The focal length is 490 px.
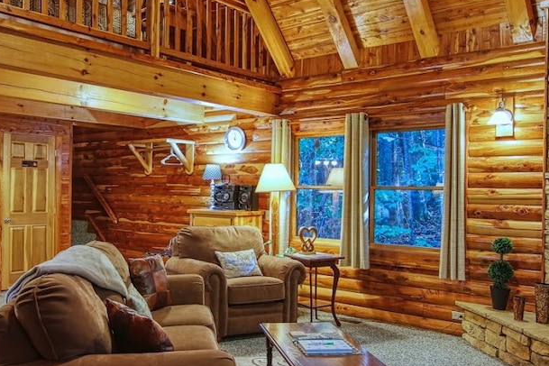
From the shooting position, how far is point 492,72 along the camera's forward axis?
5140 mm

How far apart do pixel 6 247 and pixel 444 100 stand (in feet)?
18.3

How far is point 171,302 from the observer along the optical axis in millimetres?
3852

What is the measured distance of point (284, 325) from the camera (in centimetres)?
348

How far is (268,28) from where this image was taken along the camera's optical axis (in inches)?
232

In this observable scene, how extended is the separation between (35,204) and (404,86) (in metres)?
4.94

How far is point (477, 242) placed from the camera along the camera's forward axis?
517cm

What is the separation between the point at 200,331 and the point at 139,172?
5165 millimetres

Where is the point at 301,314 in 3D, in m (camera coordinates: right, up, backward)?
(0.27, -1.48, -5.65)

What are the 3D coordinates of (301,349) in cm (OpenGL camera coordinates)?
(14, -97, -291)

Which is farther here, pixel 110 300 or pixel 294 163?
pixel 294 163

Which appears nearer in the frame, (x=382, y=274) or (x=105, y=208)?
(x=382, y=274)

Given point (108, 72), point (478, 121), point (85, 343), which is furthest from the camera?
point (478, 121)

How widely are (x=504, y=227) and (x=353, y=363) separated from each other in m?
2.95

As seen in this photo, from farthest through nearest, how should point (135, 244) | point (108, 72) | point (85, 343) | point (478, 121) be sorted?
point (135, 244) → point (478, 121) → point (108, 72) → point (85, 343)

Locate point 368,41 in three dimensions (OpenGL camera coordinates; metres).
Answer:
(1.00, 1.58, -5.76)

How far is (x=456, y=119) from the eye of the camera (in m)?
5.12

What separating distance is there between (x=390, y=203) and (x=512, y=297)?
1.49 m

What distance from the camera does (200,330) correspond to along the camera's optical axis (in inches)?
117

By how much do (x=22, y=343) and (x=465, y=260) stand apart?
4376 mm

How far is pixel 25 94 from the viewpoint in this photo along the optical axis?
487 centimetres

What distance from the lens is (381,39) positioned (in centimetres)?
570

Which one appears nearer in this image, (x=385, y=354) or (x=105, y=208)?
(x=385, y=354)
